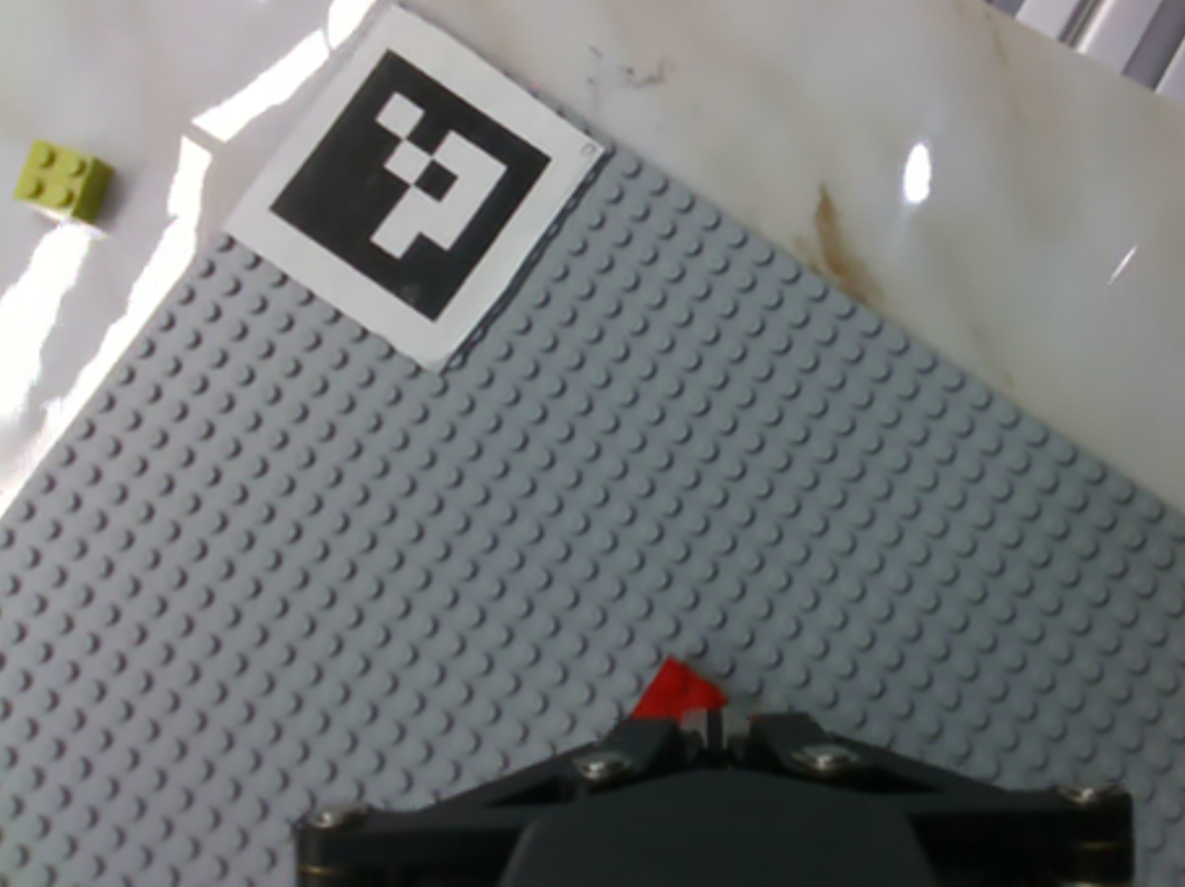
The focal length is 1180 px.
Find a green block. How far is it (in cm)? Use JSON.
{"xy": [63, 178], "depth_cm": 28.8}
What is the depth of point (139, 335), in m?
0.290
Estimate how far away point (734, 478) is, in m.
0.284
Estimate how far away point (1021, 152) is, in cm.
29.6
